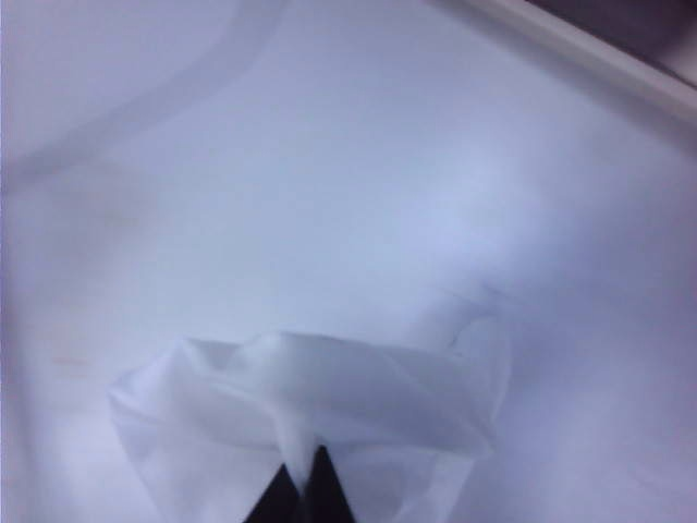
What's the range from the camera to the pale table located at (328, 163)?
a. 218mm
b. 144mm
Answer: a.
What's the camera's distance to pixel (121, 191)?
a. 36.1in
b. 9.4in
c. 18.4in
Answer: b.
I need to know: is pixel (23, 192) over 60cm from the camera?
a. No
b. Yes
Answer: a.
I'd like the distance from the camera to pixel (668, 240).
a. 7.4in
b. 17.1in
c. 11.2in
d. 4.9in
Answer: a.
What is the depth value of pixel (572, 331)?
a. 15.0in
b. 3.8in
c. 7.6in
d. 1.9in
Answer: c.
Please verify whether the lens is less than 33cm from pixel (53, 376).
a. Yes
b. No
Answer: a.
